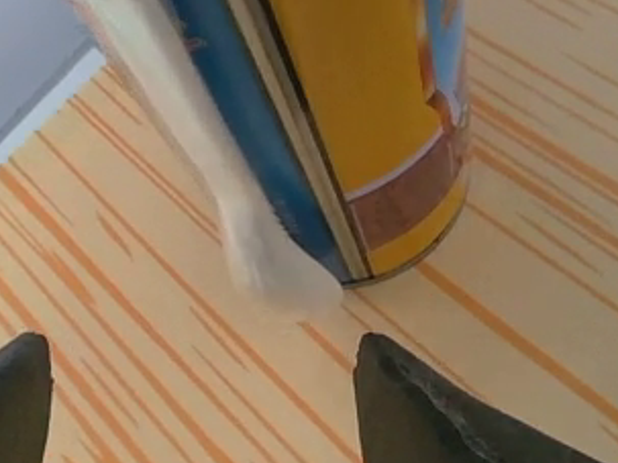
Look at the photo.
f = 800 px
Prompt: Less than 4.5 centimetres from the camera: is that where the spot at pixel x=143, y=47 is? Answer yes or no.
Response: no

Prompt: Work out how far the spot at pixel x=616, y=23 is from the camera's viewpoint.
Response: about 21.2 centimetres

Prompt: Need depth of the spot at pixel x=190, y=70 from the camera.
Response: about 11.1 centimetres

